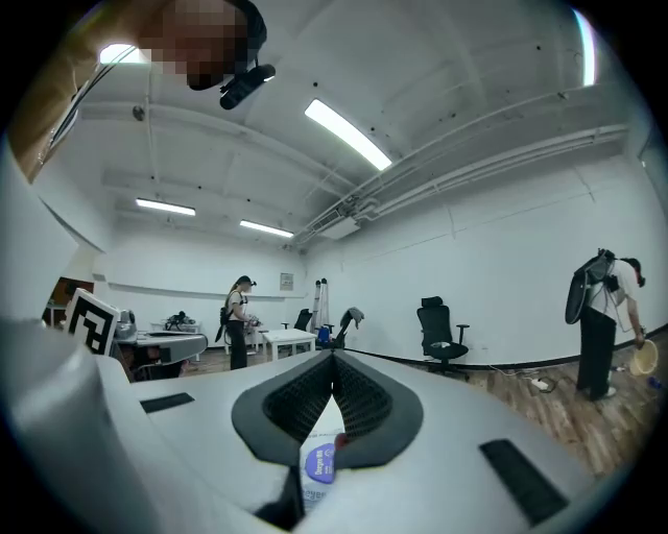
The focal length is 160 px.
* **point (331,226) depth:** 3.30 metres.
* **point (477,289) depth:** 1.83 metres.
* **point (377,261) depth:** 3.21 metres.
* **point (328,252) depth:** 4.43 metres.
